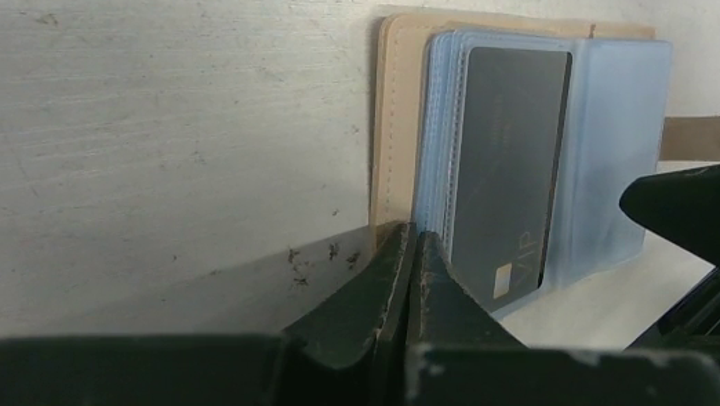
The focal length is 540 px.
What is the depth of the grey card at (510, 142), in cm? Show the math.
True span ≈ 8.3 cm
Opposite edges: (494, 309), (520, 50)
Apparent span = sqrt((520 - 494)^2 + (309 - 50)^2) = 260 px
Distance from the camera = focal length * true span / apparent span = 540 * 8.3 / 260 = 17.2 cm
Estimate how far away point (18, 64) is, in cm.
8.5
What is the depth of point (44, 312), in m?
0.095
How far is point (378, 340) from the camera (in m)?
0.076
